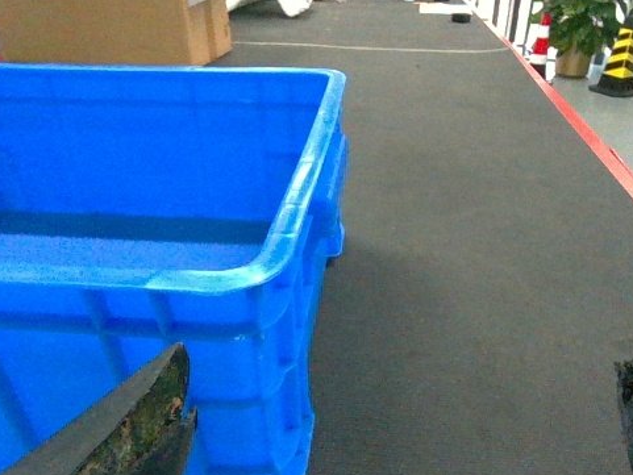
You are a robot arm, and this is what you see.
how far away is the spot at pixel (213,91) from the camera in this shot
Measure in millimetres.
487 mm.
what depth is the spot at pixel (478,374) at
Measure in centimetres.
37.9 cm.
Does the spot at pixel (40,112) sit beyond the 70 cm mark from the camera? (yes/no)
No.
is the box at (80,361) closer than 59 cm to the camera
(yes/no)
Yes.
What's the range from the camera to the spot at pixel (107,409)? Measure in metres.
0.080 m.
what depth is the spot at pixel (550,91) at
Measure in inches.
41.5 in.
